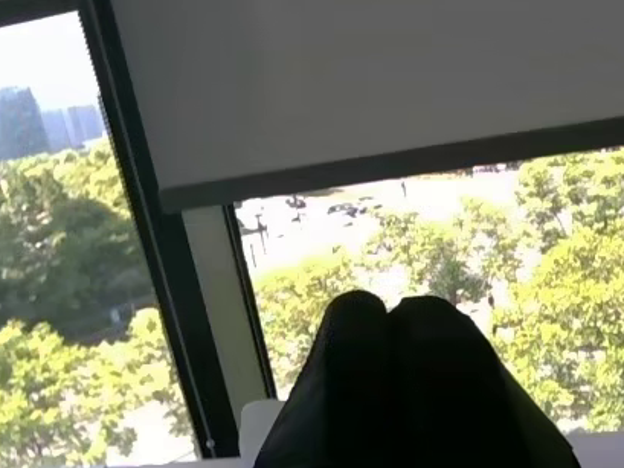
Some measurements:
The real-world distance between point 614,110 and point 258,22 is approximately 369 mm.
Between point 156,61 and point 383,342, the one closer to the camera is point 383,342.
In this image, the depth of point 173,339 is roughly 737 mm.
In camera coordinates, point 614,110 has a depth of 602 mm.
